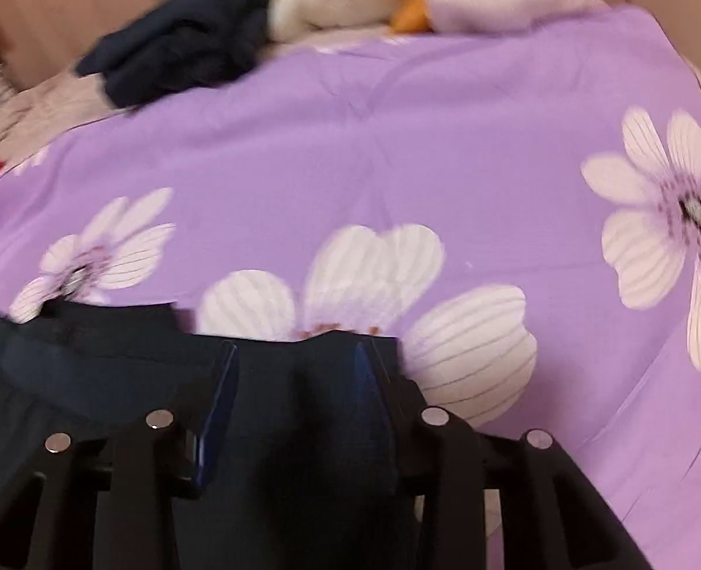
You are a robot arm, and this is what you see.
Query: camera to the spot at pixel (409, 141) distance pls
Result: I'd say 29.0 cm.
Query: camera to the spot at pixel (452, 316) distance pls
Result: I'd say 19.6 cm.
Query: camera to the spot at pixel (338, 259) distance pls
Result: I'd say 23.8 cm.
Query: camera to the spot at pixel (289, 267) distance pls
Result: I'd say 24.3 cm.
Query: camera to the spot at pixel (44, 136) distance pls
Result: I'd say 45.3 cm.
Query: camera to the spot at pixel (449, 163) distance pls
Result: I'd say 26.6 cm.
